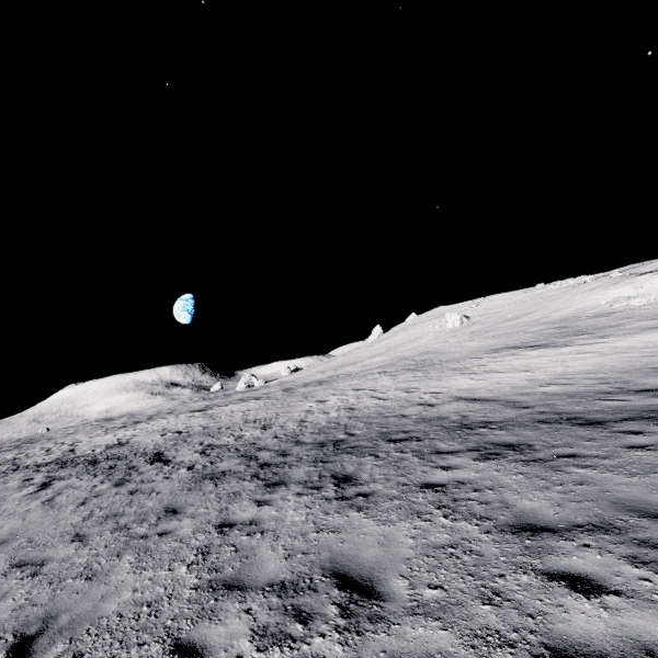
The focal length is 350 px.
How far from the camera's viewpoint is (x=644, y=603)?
3.21m

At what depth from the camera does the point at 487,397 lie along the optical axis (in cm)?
1481

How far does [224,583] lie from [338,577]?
1635 mm

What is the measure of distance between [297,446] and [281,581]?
816cm

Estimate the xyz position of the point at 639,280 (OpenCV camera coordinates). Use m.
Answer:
(29.25, -4.43, 33.62)

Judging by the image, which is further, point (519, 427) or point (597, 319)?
point (597, 319)

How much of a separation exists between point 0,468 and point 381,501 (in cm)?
2964

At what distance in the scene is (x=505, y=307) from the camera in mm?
51213

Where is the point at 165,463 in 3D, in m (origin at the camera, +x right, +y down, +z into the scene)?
(-6.77, 5.61, 14.24)

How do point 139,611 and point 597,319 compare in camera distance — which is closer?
point 139,611

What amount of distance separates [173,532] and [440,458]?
238 inches

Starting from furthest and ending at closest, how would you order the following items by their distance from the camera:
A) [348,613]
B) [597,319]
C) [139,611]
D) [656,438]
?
[597,319] > [656,438] > [139,611] > [348,613]

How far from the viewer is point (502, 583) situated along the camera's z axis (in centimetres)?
379

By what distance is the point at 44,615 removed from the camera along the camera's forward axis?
15.6ft

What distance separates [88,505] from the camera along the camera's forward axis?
10104 mm

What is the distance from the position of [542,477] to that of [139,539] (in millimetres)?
7787

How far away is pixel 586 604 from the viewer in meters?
3.31

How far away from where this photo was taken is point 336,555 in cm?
496

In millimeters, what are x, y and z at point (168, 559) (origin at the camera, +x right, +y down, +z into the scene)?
(-2698, 3901, 5758)

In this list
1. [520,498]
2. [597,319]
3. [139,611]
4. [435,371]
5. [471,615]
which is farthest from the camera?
[597,319]

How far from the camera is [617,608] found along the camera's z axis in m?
3.21

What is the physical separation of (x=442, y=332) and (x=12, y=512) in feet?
156

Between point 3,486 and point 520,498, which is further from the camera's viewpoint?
point 3,486
